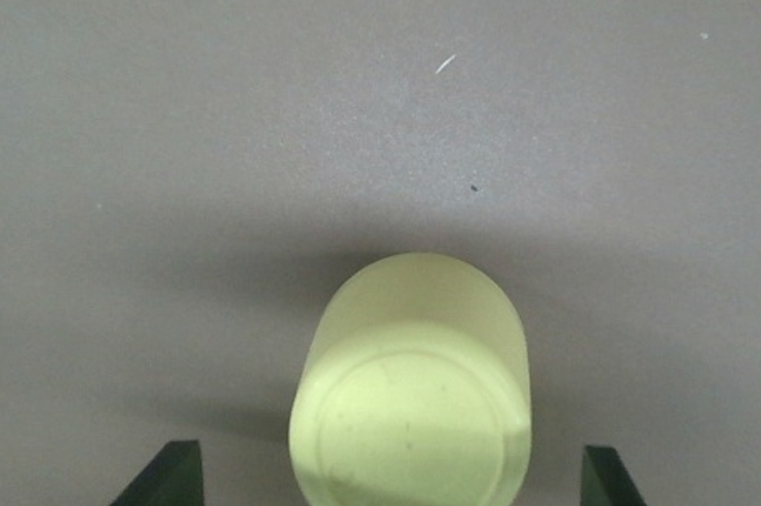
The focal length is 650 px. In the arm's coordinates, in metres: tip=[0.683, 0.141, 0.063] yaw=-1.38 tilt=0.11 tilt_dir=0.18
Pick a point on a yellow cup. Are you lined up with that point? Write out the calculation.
Yellow cup: pixel (412, 415)
Going straight down, the gripper lands at: (397, 461)
Gap right in the image ≈ 0.004 m
Gap up in the image ≈ 0.017 m
Image right, in the arm's axes = (cos(yaw), sin(yaw)) = (cos(-1.38), sin(-1.38)) = (0.190, -0.982)
Image up, in the arm's axes = (-sin(yaw), cos(yaw)) = (0.982, 0.190)
Move = gap right × image right + gap up × image up = 0.004 × (0.190, -0.982) + 0.017 × (0.982, 0.190) = (0.017, -0.001) m
New position = tip + move = (0.683, 0.141) + (0.017, -0.001) = (0.700, 0.140) m
Distance to move = √(0.017² + (-0.001)²) = 0.017 m
Lined up (within 0.02 m)? 0.017 < 0.02, so yes
